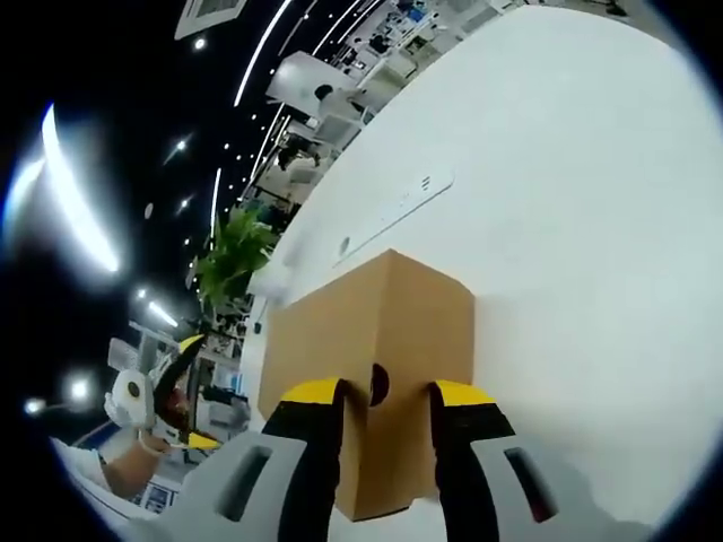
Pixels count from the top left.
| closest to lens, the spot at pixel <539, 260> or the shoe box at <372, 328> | the shoe box at <372, 328> |
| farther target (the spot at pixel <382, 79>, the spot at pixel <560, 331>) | the spot at pixel <382, 79> |
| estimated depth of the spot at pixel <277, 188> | 523 cm |
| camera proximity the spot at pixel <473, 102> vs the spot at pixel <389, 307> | the spot at pixel <389, 307> |
